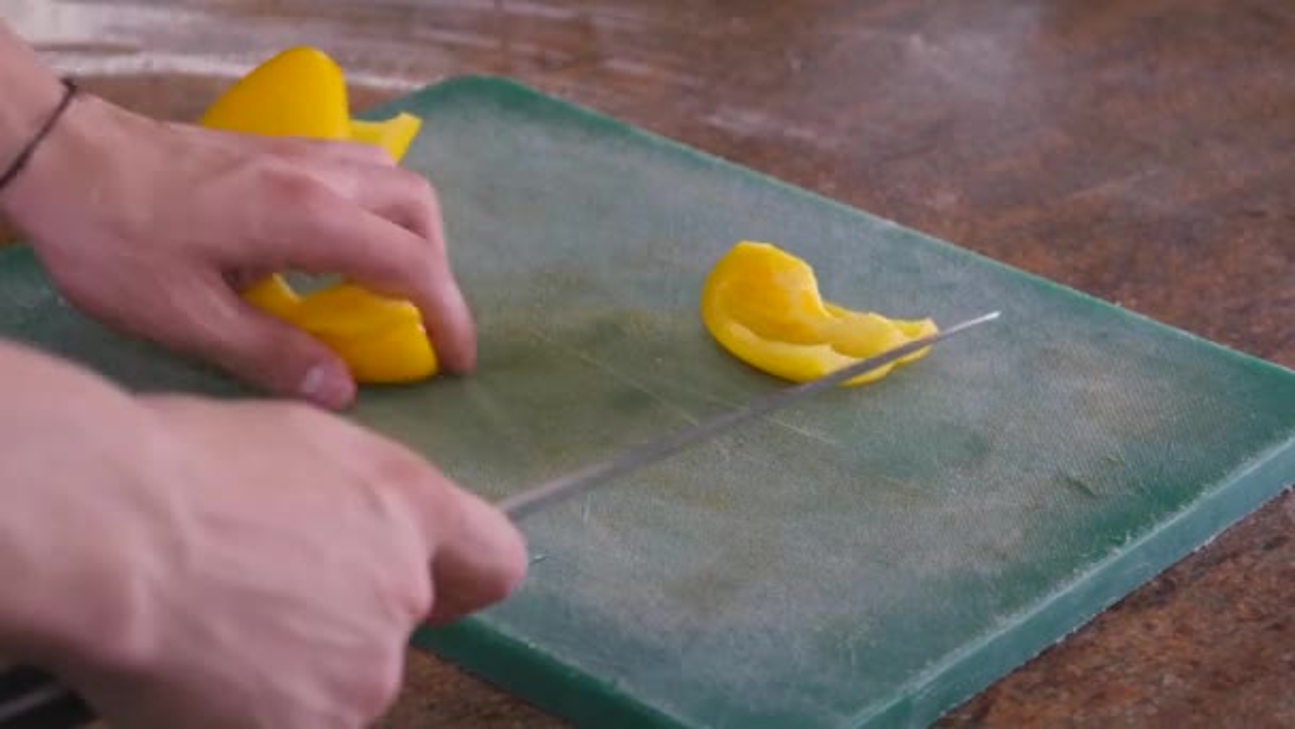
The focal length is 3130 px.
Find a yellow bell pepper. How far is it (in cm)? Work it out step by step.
Location: (341, 303)
Endpoints: (277, 56), (380, 380)
Apparent size = sqrt((380 - 277)^2 + (380 - 56)^2) = 340 px
Actual size: about 10.3 cm
Depth = focal length * actual size / apparent size = 3130 * 10.3 / 340 = 94.8 cm
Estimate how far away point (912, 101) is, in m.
1.179
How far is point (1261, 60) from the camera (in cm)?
123.7
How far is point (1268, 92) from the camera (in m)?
1.203
